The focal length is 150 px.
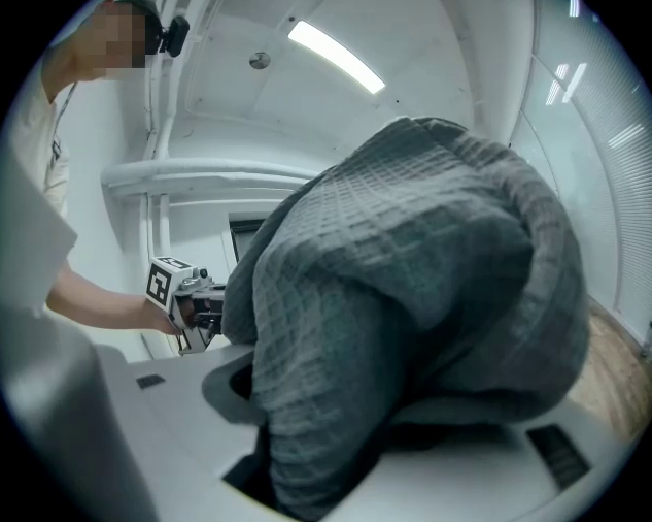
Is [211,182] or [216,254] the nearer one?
[211,182]

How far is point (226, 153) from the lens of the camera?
1572mm

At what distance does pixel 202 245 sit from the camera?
4.488ft

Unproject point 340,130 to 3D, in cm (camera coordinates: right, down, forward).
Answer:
(26.9, -251.3, 247.7)

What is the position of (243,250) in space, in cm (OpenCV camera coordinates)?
(-108.5, -14.1, 191.5)

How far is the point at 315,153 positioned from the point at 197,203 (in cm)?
209.7

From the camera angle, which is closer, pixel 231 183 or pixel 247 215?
pixel 231 183

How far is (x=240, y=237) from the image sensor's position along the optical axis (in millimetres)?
1895

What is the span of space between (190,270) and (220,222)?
5.354ft

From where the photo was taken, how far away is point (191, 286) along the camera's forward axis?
0.20m

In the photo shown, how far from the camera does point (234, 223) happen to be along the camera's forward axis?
1799 millimetres

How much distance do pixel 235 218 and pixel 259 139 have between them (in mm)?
1235

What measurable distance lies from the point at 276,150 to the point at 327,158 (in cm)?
101.4

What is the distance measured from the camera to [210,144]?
143.0 cm

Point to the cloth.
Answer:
[407, 287]

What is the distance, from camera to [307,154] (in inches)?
92.56

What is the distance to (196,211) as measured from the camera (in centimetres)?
133.1

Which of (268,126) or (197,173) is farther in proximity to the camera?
(268,126)
